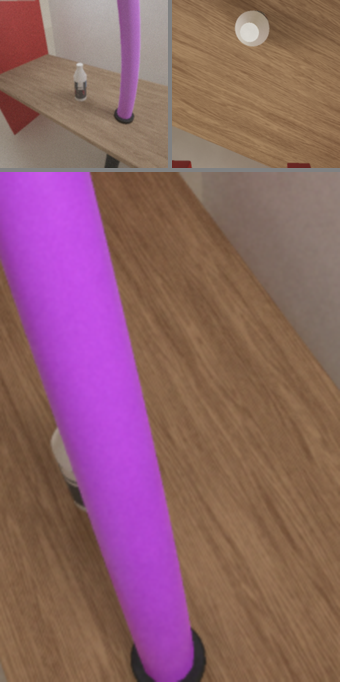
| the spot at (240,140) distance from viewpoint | 64.7 cm |
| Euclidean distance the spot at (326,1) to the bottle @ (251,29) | 26.9 cm |
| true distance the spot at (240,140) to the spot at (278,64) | 26.8 cm |
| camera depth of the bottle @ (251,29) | 33.5 cm |
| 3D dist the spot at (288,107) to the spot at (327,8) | 28.3 cm |
